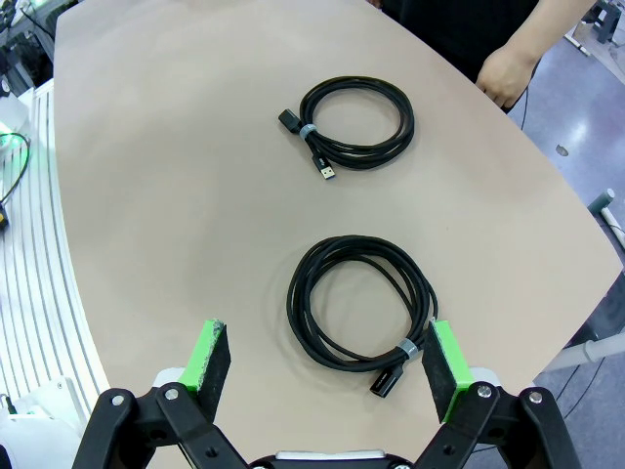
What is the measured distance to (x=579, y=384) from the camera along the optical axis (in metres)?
1.045

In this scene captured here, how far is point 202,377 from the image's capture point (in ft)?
0.325

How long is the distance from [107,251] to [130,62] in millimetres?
363

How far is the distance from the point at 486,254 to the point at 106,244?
424mm

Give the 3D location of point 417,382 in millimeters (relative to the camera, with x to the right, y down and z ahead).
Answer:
(95, 130, 298)

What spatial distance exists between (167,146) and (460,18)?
549 mm

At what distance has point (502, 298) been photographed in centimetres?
32.8

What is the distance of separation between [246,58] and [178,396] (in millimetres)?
512

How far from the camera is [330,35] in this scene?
50.1cm

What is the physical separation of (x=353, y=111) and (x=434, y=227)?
182mm

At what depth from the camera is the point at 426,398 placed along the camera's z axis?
0.292m

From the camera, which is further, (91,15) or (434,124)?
(91,15)

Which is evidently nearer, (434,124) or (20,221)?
(434,124)

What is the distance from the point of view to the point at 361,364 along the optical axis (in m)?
0.287

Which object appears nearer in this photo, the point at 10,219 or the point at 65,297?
the point at 65,297

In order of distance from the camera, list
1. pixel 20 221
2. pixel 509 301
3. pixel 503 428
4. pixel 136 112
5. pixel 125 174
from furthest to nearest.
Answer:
1. pixel 20 221
2. pixel 136 112
3. pixel 125 174
4. pixel 509 301
5. pixel 503 428

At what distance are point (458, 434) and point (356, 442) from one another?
24.3 centimetres

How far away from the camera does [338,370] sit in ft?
0.997

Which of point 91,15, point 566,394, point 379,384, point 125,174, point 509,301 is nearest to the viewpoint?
point 379,384

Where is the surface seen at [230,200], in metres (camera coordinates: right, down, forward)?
(-0.091, -0.045, 0.377)

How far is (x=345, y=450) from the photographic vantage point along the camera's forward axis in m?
0.274

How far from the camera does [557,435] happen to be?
0.065 m

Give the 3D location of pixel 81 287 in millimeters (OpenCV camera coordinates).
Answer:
(-263, 52, 337)
